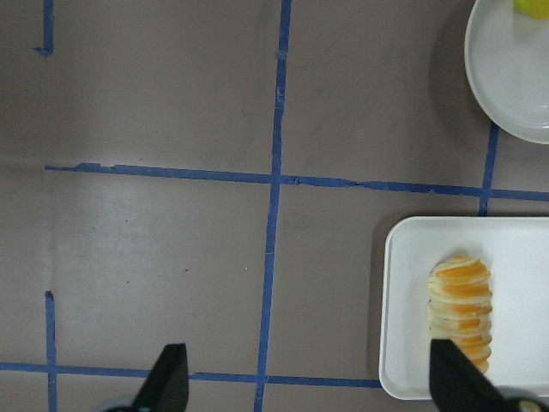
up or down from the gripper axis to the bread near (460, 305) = down
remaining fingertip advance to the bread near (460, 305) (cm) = 25.5
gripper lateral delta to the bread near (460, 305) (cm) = right by 18.2
